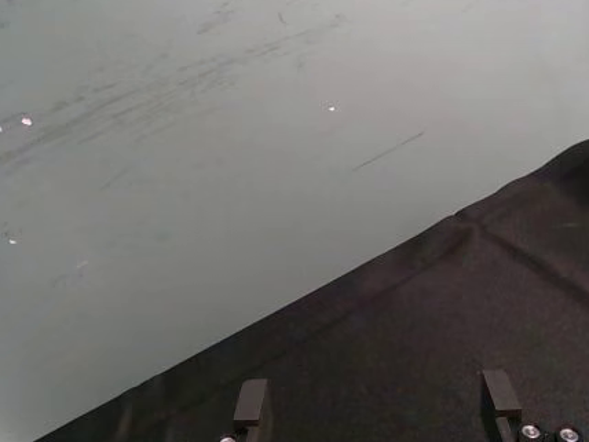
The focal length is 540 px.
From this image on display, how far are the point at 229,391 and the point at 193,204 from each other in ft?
1.147

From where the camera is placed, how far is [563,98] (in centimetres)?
76.7

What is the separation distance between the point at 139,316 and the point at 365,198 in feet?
1.085

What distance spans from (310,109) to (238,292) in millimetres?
263

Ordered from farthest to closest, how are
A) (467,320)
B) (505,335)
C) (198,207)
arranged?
1. (198,207)
2. (467,320)
3. (505,335)

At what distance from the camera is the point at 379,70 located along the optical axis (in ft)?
2.240

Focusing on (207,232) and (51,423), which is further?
(51,423)

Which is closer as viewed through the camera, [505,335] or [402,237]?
[505,335]

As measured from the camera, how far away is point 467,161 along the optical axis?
76.5 cm

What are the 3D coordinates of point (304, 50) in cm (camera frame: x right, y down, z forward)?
(1.2, -20.8, 65.1)

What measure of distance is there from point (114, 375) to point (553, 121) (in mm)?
716

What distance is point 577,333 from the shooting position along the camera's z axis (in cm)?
28.6

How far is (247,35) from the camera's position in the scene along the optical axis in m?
0.630

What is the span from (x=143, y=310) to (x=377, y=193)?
1.122 feet

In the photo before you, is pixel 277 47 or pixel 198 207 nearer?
pixel 277 47

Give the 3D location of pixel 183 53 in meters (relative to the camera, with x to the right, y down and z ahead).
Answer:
(-0.126, -0.192, 0.621)

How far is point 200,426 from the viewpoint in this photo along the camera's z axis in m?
0.362

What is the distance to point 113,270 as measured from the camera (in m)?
0.696

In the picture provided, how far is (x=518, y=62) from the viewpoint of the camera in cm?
72.6

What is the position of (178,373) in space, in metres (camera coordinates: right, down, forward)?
(-0.084, 0.112, 0.419)

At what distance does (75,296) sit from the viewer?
0.697 meters

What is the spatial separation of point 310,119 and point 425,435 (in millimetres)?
473

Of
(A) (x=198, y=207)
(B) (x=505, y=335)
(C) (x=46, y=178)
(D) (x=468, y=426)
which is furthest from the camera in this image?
(A) (x=198, y=207)
